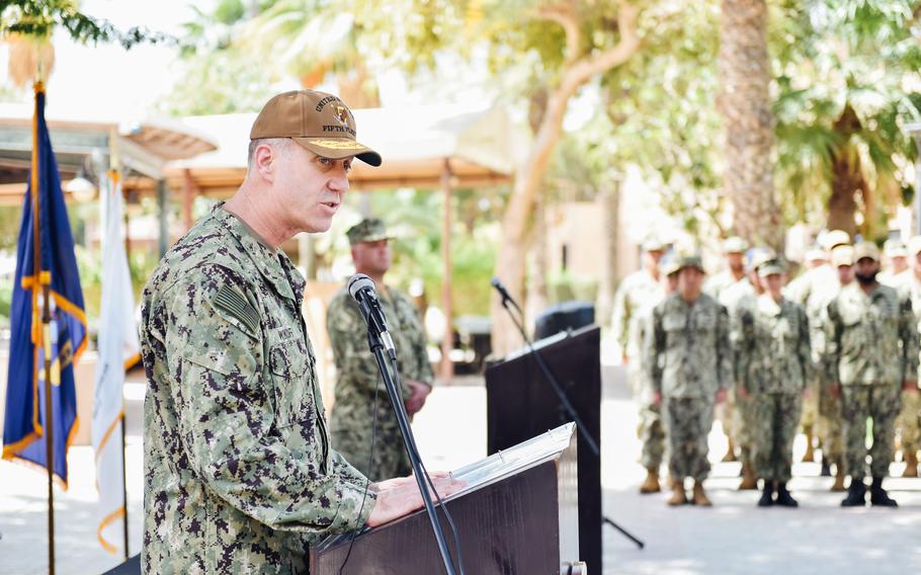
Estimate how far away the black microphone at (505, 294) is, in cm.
553.5
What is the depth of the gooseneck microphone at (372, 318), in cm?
280.8
